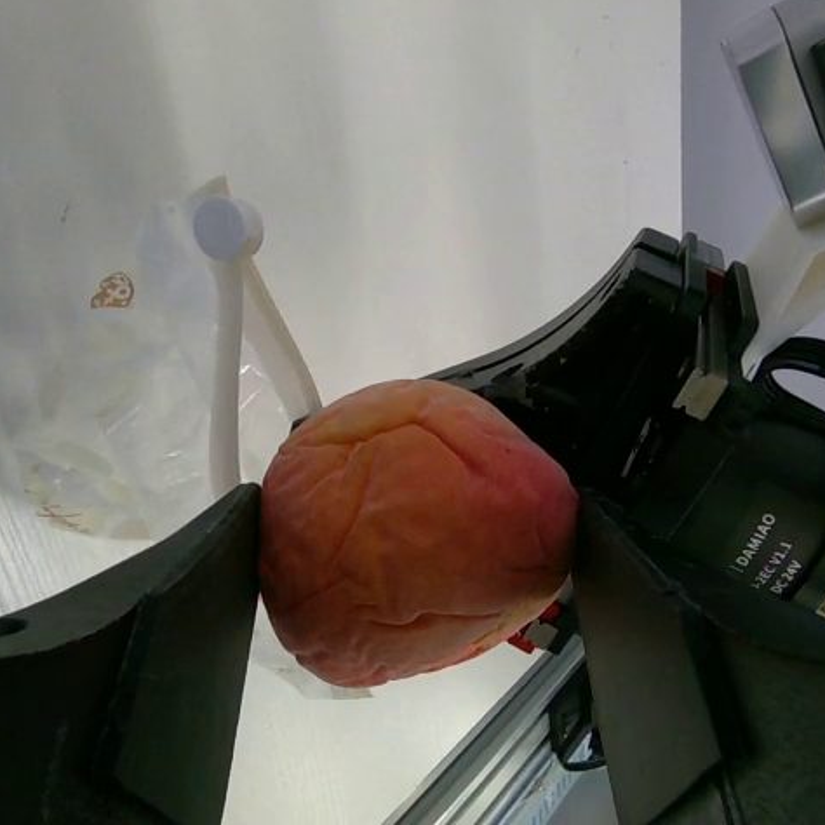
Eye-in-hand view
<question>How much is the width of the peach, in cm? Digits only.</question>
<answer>6.2</answer>
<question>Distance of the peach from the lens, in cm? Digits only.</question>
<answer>12.1</answer>
